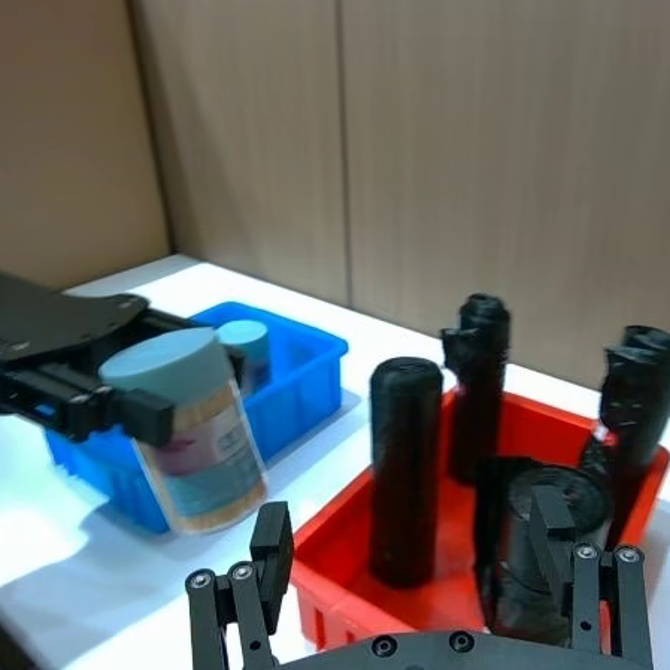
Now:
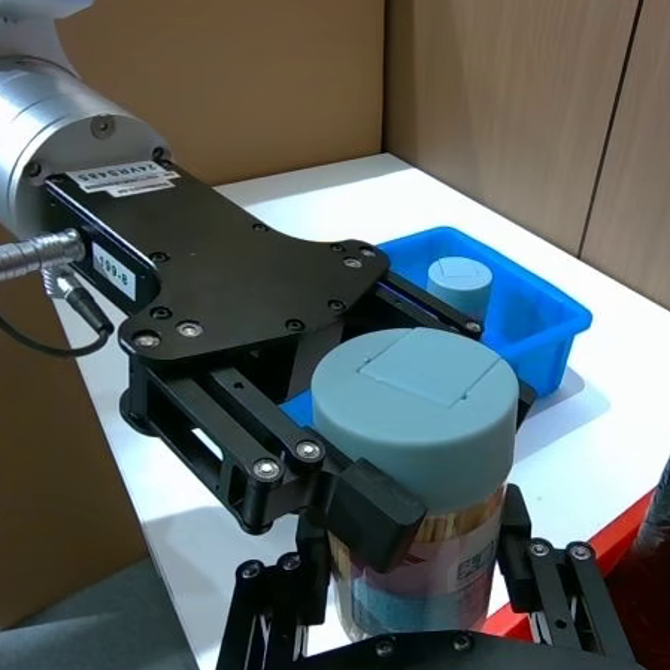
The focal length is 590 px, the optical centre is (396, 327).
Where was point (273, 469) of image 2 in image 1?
[82, 398]
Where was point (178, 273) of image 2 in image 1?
[7, 321]
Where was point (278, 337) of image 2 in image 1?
[76, 344]
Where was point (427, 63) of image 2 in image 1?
[196, 174]
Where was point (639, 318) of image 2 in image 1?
[400, 344]
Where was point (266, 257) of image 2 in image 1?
[65, 307]
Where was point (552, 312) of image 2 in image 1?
[321, 347]
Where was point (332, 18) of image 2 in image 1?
[102, 146]
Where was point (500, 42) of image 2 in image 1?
[251, 151]
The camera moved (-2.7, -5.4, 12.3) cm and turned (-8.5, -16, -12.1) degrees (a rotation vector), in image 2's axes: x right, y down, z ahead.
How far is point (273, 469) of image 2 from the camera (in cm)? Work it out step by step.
Same point in image 1: (82, 398)
Lens distortion: small
With the camera's turn undone = (82, 398) rotated by (8.5, 16, 12.1) degrees = (271, 263)
Disparity in y = 263 - 469 = -206 px
Pixels from centre = 263 - 327 = -64 px
Depth = (focal length * move down - pixels from centre * move ahead) / disparity = (590 * (-5.4) - (-64) * 12.3) / (-206) = (-3186 - (-787.2)) / (-206) = -2398.8 / (-206) = 11.6 cm
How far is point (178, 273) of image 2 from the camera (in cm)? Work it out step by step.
Same point in image 1: (7, 321)
Lens distortion: small
With the camera's turn undone = (7, 321) rotated by (8.5, 16, 12.1) degrees = (222, 182)
Disparity in y = 182 - 273 = -91 px
Pixels from centre = 182 - 327 = -145 px
Depth = (focal length * move down - pixels from centre * move ahead) / disparity = (590 * (-5.4) - (-145) * 12.3) / (-91) = (-3186 - (-1783.5)) / (-91) = -1402.5 / (-91) = 15.4 cm
